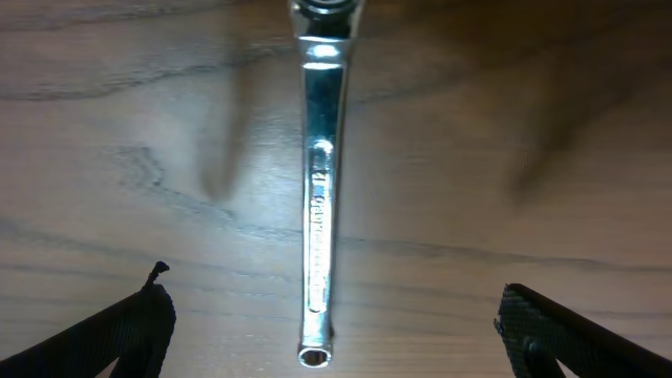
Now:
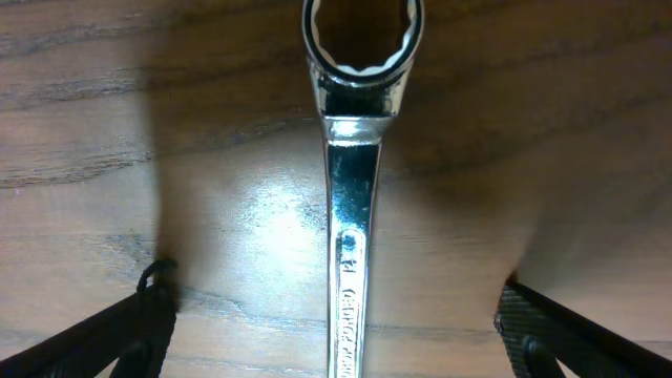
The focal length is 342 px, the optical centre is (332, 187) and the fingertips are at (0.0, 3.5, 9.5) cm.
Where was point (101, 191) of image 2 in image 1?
[116, 106]
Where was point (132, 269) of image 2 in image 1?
[141, 179]
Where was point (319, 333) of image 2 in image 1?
[297, 242]
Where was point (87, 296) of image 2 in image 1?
[103, 203]
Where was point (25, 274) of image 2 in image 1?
[49, 181]
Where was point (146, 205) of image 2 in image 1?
[154, 120]
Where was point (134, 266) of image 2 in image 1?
[143, 176]
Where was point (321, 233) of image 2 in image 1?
[299, 149]
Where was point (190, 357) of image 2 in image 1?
[188, 262]
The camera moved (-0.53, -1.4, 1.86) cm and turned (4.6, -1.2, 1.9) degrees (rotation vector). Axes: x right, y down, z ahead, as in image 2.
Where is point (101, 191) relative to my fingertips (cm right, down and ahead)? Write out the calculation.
In image 1: (116, 106)
Lens distortion: small
Corrected for the turn = (116, 106) rotated by (-4.6, 1.2, -1.9) degrees = (127, 142)
Disparity in y = 142 − 191 = -49 px
Pixels from centre = 142 − 187 = -45 px
Depth = (focal length × move down − pixels from centre × move ahead) ÷ disparity = (342 × (-1.4) − (-45) × 1.86) ÷ (-49) = (-478.8 − (-83.7)) ÷ (-49) = -395.1 ÷ (-49) = 8.1 cm
Right of the camera = (x − centre x) × depth ÷ focal length = (101 − 332) × 8.1 ÷ 342 = -5.5 cm
Down from the camera = (y − centre y) × depth ÷ focal length = (191 − 187) × 8.1 ÷ 342 = 0.1 cm
From the fingertips = (right, down, depth) − fingertips = (-5.5, 0.1, 8.1) − (0.0, 3.5, 9.5) = (-5.5, -3.4, -1.4) cm
Would closing now pinch that exact spot? no
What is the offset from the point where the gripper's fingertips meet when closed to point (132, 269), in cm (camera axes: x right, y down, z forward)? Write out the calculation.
In image 1: (141, 179)
Lens distortion: small
Corrected for the turn = (141, 179) rotated by (-4.6, 1.2, -1.9) degrees = (150, 213)
Disparity in y = 213 − 269 = -56 px
Pixels from centre = 213 − 187 = 26 px
Depth = (focal length × move down − pixels from centre × move ahead) ÷ disparity = (342 × (-1.4) − 26 × 1.86) ÷ (-56) = (-478.8 − 48.36) ÷ (-56) = -527.16 ÷ (-56) = 9.4 cm
Right of the camera = (x − centre x) × depth ÷ focal length = (132 − 332) × 9.4 ÷ 342 = -5.5 cm
Down from the camera = (y − centre y) × depth ÷ focal length = (269 − 187) × 9.4 ÷ 342 = 2.3 cm
From the fingertips = (right, down, depth) − fingertips = (-5.5, 2.3, 9.4) − (0.0, 3.5, 9.5) = (-5.5, -1.2, -0.1) cm
Would closing now pinch that exact spot? no
